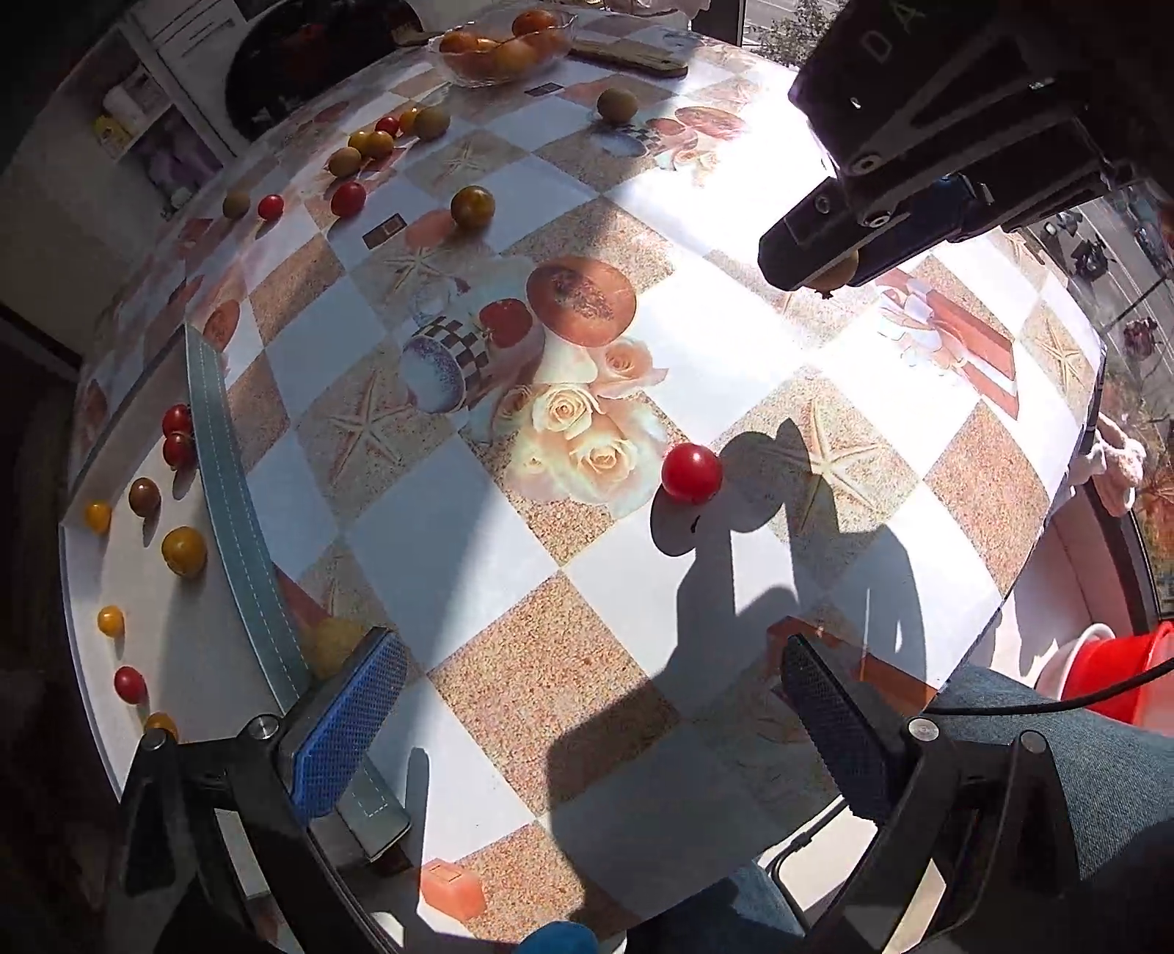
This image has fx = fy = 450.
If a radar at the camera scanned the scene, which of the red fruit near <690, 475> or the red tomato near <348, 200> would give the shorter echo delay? the red fruit
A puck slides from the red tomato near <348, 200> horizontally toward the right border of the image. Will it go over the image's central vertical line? yes
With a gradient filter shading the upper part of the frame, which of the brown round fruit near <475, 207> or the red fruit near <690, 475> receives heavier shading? the brown round fruit
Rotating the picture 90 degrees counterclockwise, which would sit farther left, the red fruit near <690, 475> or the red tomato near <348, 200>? the red tomato
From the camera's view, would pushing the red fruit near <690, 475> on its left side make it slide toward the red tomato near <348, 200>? no
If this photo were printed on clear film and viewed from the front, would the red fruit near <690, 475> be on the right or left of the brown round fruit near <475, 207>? right
